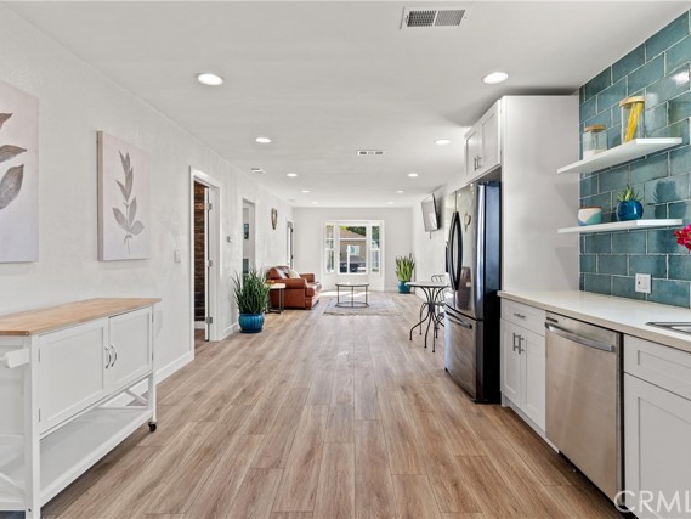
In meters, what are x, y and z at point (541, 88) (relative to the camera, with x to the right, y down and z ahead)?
(1.49, -1.30, 2.94)

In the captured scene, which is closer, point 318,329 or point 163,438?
point 163,438

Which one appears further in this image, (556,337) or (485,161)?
(485,161)

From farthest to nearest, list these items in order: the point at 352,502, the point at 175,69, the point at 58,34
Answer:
the point at 175,69 > the point at 58,34 > the point at 352,502

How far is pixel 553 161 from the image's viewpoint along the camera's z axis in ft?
9.61

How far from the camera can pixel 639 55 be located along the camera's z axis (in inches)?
92.3

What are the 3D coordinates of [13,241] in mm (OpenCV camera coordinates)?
(-1661, -91, 2005)

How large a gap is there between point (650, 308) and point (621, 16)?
1.57m

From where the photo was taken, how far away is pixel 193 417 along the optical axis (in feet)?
9.17

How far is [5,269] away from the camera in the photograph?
6.55 ft

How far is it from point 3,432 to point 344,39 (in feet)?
8.19

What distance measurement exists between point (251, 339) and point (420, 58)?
401 centimetres

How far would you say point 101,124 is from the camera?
109 inches

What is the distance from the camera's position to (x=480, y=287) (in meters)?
2.98

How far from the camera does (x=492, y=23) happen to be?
2122 mm

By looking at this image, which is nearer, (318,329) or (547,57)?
(547,57)

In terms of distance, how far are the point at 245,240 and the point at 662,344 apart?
6615 mm

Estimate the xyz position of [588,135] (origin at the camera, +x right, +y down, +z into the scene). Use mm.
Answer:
(1569, -799, 2488)

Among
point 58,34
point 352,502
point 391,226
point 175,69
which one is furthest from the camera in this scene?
point 391,226

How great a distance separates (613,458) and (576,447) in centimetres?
29

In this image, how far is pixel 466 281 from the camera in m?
3.16

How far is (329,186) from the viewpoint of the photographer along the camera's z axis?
7.55 m

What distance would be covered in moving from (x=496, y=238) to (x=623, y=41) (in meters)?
1.42
